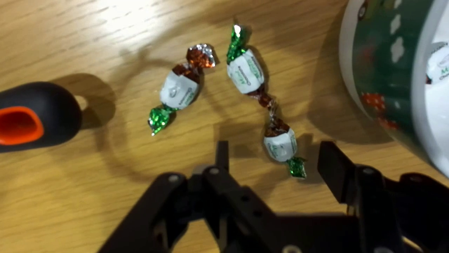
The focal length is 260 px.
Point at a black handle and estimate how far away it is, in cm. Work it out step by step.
Pixel: (38, 116)
Edges: (34, 82), (42, 147)
Apparent size = √((42 - 34)² + (147 - 82)²) = 65 px
Real size ≈ 3.5 cm
Depth = focal length × real size / apparent size = 260 × 3.5 / 65 = 14.0 cm
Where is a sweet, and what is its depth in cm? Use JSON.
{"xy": [440, 65], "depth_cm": 14.8}
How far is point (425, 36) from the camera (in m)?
0.08
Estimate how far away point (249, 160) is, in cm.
18.9
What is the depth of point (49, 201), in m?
0.20
